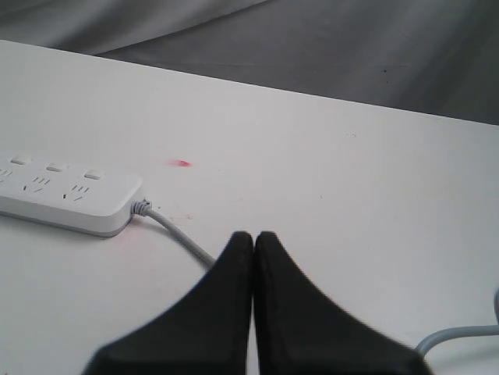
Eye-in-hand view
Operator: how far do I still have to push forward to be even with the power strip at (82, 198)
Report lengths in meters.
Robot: Roughly 0.23 meters.
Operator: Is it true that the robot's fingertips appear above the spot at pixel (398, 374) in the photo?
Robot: Yes.
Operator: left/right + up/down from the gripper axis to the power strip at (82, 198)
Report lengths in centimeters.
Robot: The gripper should go 16 centimeters left and 8 centimeters down.
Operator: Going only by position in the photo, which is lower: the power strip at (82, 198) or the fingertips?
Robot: In the photo, the fingertips appear lower than the power strip at (82, 198).
